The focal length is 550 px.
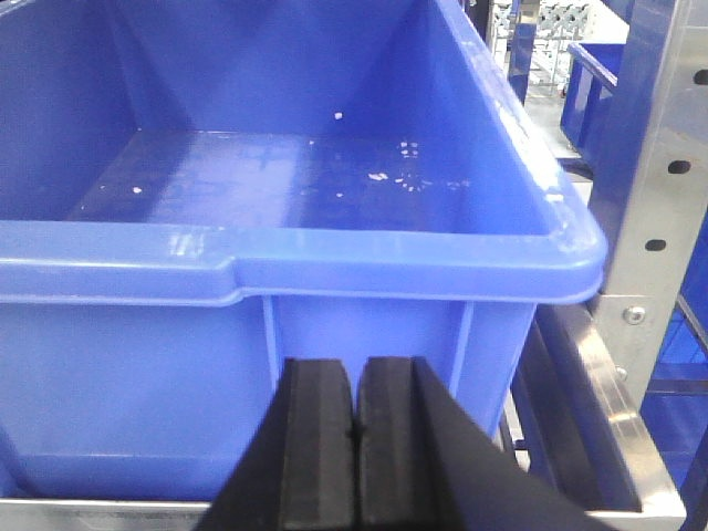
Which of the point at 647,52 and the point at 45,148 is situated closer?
the point at 647,52

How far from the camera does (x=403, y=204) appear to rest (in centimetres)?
50.6

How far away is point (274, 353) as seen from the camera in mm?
193

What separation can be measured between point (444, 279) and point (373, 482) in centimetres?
10.0

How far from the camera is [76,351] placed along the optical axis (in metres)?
0.20

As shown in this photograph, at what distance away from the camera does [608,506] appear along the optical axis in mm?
285

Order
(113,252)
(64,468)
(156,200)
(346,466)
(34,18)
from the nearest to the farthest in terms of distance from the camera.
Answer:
1. (346,466)
2. (113,252)
3. (64,468)
4. (34,18)
5. (156,200)

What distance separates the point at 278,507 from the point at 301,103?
560 mm

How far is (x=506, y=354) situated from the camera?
0.674 ft

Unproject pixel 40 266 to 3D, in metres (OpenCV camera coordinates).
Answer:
(-0.094, 0.006, 0.166)

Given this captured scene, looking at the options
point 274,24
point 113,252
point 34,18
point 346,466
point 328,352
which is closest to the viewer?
point 346,466

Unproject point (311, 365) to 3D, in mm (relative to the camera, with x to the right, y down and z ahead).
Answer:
(-8, 23, 105)

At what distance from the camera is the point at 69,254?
169 millimetres

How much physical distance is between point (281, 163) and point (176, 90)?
144mm

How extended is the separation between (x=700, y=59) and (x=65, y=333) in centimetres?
32.0

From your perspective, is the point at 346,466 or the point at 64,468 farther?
the point at 64,468

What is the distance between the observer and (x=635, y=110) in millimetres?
314

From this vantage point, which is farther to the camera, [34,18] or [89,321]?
[34,18]

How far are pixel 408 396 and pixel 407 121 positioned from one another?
530mm

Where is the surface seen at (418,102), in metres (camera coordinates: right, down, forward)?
(0.066, -0.148, 0.559)

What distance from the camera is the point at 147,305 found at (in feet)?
0.59

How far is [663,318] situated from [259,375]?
281 millimetres

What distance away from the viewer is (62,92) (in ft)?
1.52
